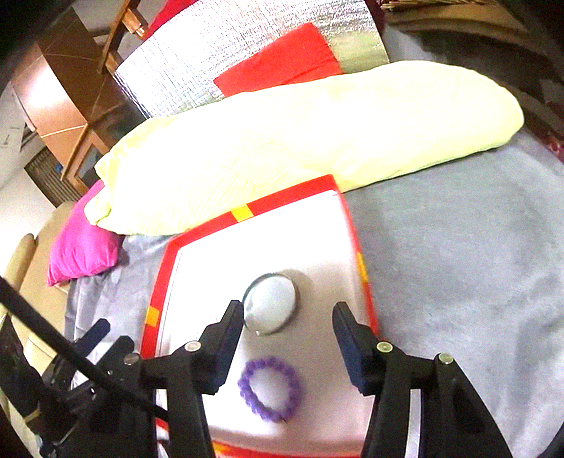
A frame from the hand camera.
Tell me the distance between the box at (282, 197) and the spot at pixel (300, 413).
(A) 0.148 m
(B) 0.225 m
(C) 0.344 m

B

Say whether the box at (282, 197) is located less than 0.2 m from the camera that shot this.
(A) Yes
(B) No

B

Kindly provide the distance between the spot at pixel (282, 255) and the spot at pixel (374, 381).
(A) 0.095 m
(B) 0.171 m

B

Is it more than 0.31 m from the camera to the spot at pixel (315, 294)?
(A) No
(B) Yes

A

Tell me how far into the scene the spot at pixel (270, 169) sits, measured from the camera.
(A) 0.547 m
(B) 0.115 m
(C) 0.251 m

C

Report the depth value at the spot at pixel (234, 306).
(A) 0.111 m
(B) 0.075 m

A

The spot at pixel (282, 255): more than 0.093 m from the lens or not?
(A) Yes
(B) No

A

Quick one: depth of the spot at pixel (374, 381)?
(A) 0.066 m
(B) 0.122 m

A

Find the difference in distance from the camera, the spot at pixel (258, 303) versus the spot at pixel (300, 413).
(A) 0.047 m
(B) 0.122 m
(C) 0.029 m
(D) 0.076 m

D

